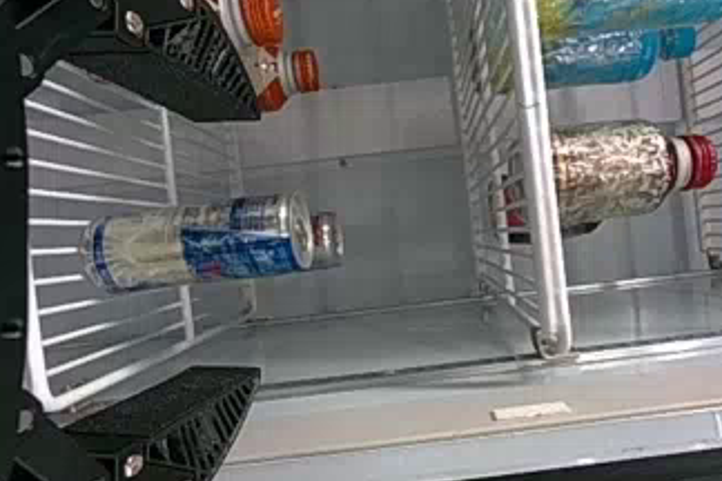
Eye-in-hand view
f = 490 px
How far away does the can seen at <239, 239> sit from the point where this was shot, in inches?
11.8 in
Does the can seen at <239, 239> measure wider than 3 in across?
nope
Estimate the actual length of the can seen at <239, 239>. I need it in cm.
13.8 cm
